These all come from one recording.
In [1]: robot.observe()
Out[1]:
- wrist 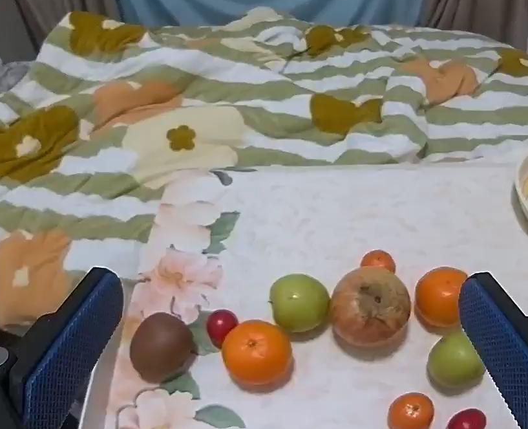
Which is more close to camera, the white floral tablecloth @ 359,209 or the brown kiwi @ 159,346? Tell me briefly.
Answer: the brown kiwi
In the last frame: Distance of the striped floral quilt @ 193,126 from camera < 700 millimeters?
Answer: no
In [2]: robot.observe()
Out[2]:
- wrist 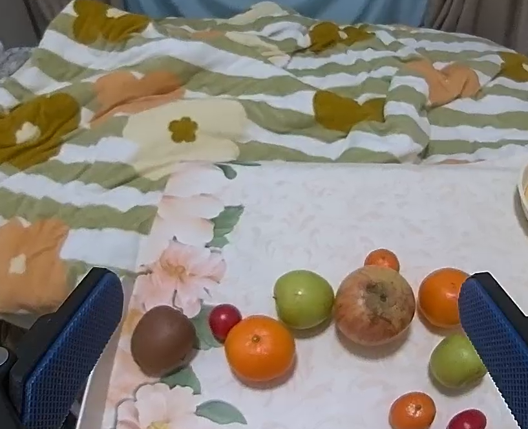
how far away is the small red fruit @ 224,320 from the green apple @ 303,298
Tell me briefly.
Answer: ~74 millimeters
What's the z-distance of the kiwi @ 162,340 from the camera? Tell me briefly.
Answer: Around 326 millimeters.
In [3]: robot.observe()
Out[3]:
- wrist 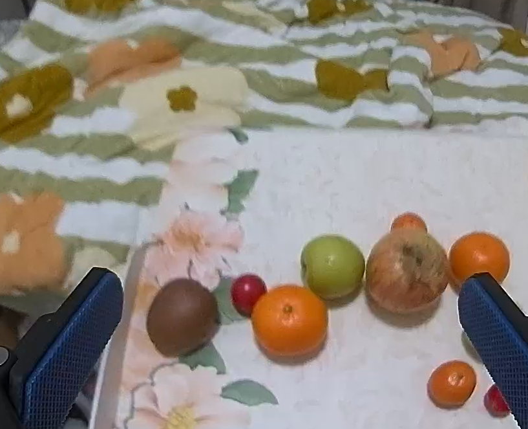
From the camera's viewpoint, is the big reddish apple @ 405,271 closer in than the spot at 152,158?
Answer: yes
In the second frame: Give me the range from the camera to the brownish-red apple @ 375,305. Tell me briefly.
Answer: I'd estimate 313 millimeters.
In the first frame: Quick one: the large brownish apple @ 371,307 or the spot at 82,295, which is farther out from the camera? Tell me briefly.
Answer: The large brownish apple @ 371,307.
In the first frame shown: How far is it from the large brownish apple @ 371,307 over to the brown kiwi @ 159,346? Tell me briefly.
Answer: They're about 183 millimeters apart.
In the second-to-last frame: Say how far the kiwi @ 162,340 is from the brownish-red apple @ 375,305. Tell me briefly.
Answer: Estimated: 182 millimeters.
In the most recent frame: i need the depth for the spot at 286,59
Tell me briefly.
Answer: 885 millimeters.
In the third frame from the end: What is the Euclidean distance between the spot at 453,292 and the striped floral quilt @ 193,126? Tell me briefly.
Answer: Roughly 693 millimeters.
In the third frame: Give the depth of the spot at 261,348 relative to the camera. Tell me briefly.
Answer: It's 317 millimeters away.
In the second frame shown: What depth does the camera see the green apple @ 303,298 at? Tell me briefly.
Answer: About 338 millimeters from the camera.
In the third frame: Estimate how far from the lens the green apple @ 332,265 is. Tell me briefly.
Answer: Looks like 315 millimeters.
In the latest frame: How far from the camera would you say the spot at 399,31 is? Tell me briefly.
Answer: Roughly 1012 millimeters.
